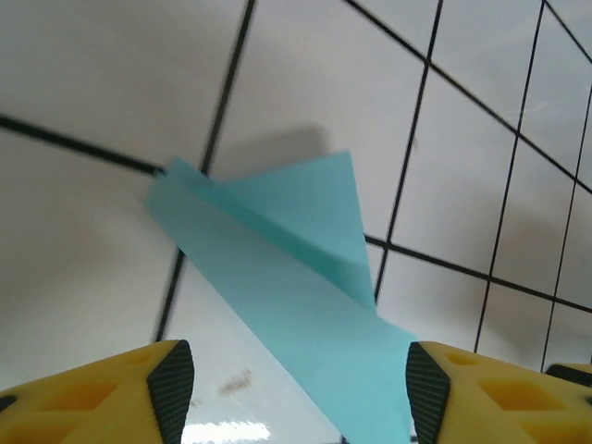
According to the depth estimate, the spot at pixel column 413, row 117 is 189 millimeters from the camera.
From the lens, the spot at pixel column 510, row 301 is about 253 millimeters away.
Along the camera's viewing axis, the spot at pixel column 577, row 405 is 62 millimeters out.
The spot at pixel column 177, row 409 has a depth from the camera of 85 millimeters.
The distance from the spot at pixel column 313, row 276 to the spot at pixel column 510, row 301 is 173 millimeters.
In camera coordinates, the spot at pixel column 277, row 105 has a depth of 146 millimeters.
